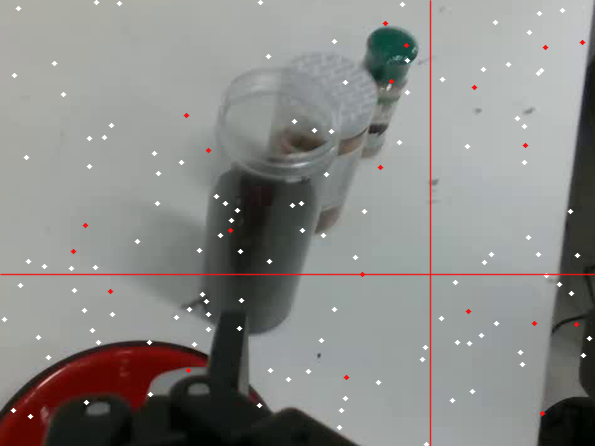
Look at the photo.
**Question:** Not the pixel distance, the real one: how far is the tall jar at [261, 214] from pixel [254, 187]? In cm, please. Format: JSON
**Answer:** {"answer_cm": 2.0}

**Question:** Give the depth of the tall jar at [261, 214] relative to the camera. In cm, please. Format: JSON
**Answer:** {"answer_cm": 39.6}

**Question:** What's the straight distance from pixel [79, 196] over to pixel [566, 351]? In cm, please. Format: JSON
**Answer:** {"answer_cm": 86.1}

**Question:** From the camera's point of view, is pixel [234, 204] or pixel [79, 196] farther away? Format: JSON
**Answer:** {"answer": "pixel [79, 196]"}

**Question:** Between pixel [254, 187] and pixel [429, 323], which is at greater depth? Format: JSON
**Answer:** {"answer": "pixel [429, 323]"}

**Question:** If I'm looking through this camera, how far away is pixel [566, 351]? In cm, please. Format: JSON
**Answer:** {"answer_cm": 115.7}

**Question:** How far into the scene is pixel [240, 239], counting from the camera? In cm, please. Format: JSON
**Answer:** {"answer_cm": 41.6}

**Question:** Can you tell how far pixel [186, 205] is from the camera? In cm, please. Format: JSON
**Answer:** {"answer_cm": 55.0}

